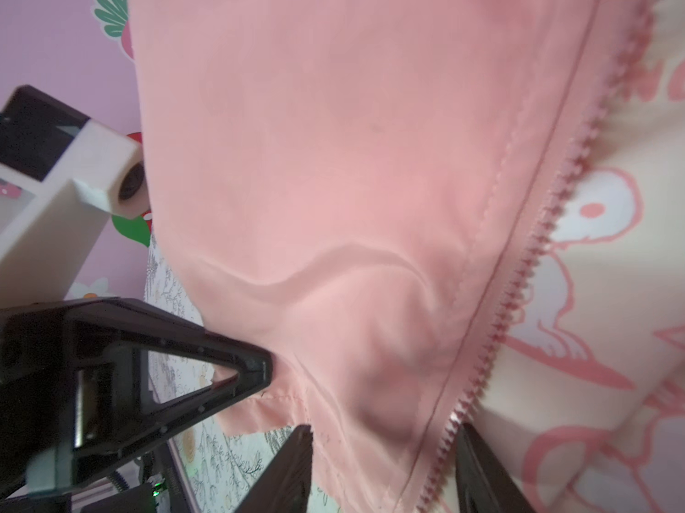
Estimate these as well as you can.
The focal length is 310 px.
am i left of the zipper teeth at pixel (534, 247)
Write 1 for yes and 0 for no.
1

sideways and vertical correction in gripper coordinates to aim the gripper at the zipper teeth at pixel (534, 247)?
right by 39 millimeters; up by 57 millimeters

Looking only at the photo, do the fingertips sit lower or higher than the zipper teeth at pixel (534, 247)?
lower

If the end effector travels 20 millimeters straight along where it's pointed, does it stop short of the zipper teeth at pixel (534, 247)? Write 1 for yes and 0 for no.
0

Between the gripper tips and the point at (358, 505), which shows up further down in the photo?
the point at (358, 505)

